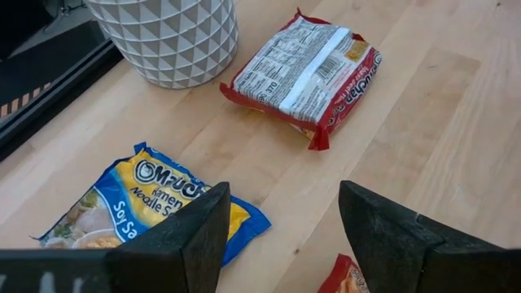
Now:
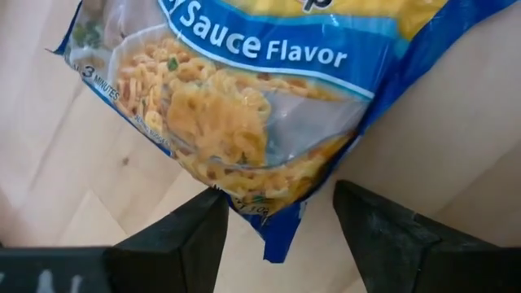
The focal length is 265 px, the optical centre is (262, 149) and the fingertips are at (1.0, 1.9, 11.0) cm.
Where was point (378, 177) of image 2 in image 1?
out of view
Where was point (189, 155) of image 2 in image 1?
out of view
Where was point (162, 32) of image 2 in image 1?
[110, 233]
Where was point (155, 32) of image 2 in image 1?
[106, 232]
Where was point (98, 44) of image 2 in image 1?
[68, 236]
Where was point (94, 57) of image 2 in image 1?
[63, 243]
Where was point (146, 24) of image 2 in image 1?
[102, 227]
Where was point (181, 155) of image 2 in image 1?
out of view
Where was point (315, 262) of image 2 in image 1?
out of view
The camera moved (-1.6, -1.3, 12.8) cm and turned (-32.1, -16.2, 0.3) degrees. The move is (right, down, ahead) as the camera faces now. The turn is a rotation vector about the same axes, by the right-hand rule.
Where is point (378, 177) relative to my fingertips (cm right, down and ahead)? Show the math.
Match in image 1: out of view, so can't triangulate
Depth by eye: about 9.9 cm
Right of the camera = (x - centre x) * depth / focal length = (378 - 262) * 9.9 / 265 = 4.3 cm
Down from the camera = (y - centre y) * depth / focal length = (177 - 149) * 9.9 / 265 = 1.0 cm
Offset = (right, down, depth) - fingertips = (4.3, 1.0, 9.9) - (1.0, 1.9, 11.0) = (3.3, -0.9, -1.1) cm
Between the fingers? maybe
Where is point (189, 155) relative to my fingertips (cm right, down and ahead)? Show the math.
Match in image 1: out of view, so can't triangulate
Depth by eye: about 9.0 cm
Right of the camera = (x - centre x) * depth / focal length = (189 - 262) * 9.0 / 265 = -2.5 cm
Down from the camera = (y - centre y) * depth / focal length = (155 - 149) * 9.0 / 265 = 0.2 cm
Offset = (right, down, depth) - fingertips = (-2.5, 0.2, 9.0) - (1.0, 1.9, 11.0) = (-3.5, -1.7, -2.0) cm
Between the fingers? no
